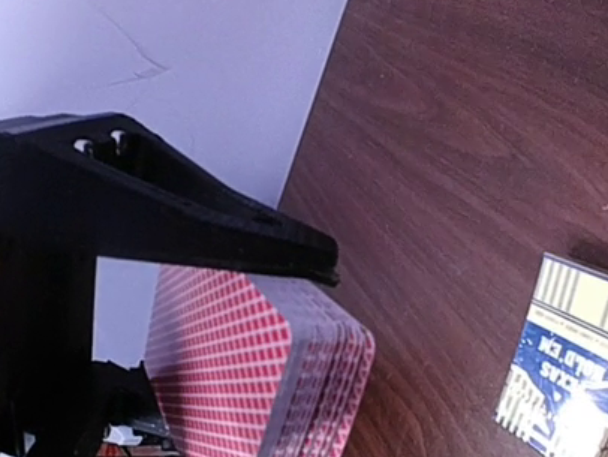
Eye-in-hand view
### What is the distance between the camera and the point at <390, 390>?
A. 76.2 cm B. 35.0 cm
B.

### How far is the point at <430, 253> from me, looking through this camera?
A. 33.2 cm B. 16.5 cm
A.

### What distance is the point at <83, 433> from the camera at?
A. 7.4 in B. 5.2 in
B.

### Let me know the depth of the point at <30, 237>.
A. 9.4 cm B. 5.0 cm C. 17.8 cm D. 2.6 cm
A.

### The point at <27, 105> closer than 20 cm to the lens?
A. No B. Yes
A.

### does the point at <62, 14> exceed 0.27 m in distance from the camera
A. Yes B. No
A.

